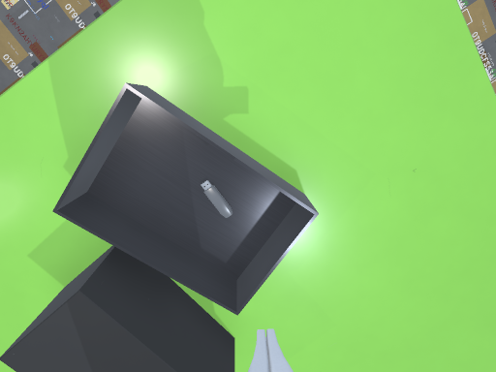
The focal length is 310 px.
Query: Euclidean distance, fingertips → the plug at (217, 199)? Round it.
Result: The gap is 16 cm.
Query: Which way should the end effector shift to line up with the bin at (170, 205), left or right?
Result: Left, as far as I can tell.
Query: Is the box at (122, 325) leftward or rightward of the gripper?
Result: Left.
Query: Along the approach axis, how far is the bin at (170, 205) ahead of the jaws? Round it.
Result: 16 cm more.
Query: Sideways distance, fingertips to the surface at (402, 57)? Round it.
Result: 13 cm to the right, more or less.
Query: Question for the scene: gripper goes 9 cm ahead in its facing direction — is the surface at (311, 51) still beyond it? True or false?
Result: true
